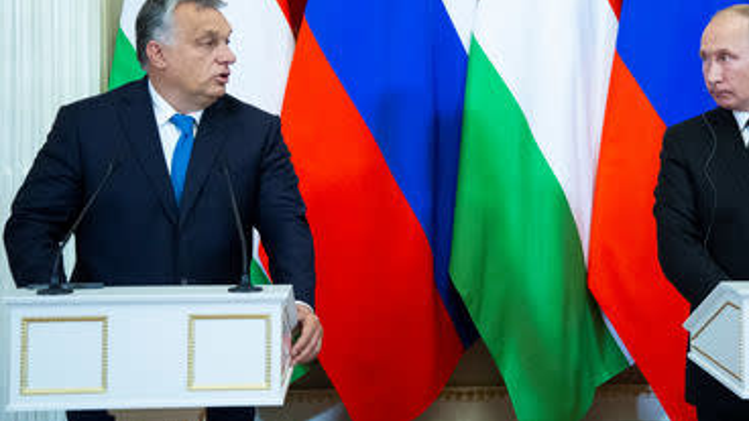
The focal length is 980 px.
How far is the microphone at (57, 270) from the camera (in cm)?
177.5
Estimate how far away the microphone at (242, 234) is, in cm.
179.2
